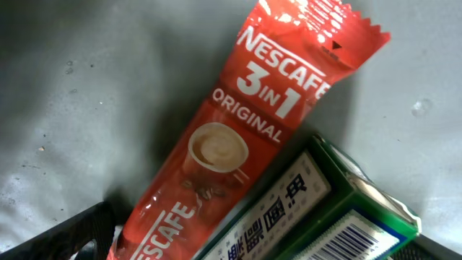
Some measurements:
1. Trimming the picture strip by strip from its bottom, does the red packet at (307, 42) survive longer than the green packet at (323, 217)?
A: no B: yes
B: yes
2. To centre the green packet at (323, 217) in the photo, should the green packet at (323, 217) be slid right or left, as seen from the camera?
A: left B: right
A: left
